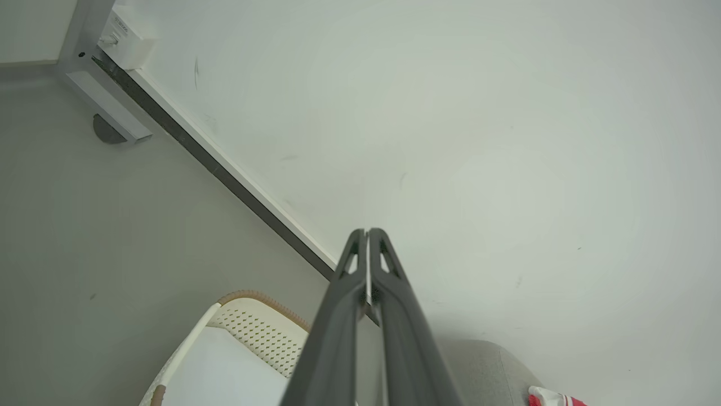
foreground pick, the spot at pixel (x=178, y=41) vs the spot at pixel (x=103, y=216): The spot at pixel (x=103, y=216).
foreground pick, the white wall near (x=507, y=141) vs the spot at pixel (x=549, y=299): The white wall near (x=507, y=141).
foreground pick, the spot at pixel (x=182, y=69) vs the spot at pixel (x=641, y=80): The spot at pixel (x=641, y=80).
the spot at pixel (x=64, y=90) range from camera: 507 mm.
